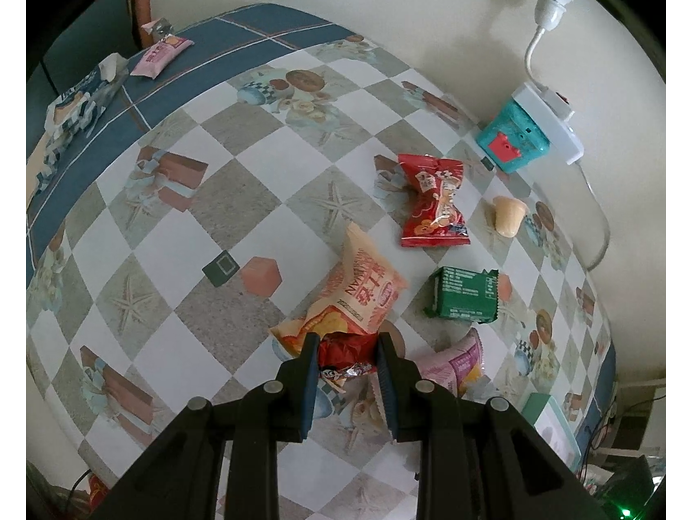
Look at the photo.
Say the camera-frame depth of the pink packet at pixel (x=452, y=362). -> Roughly 164 millimetres.
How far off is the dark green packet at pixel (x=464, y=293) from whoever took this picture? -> Roughly 191 millimetres.
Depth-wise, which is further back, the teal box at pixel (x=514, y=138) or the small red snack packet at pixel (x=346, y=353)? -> The teal box.
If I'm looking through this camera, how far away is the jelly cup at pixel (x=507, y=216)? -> Roughly 233 millimetres.
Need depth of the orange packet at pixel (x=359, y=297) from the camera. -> Roughly 153 millimetres.
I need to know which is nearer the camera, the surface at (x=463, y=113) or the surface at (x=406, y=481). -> The surface at (x=406, y=481).
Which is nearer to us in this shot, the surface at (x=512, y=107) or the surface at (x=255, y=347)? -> The surface at (x=255, y=347).
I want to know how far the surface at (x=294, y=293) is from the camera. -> Roughly 182 millimetres.
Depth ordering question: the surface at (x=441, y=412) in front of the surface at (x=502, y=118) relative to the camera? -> Yes.
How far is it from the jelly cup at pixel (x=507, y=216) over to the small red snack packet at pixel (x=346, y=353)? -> Roughly 236 millimetres.
